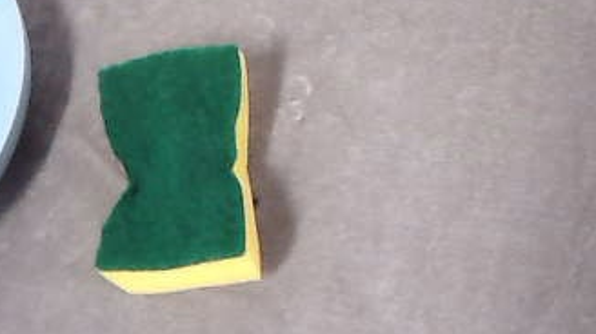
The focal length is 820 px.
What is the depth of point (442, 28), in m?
0.358
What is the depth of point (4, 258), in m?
0.397
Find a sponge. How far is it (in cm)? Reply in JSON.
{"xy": [180, 225], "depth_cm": 33.4}
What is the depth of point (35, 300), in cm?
38.5
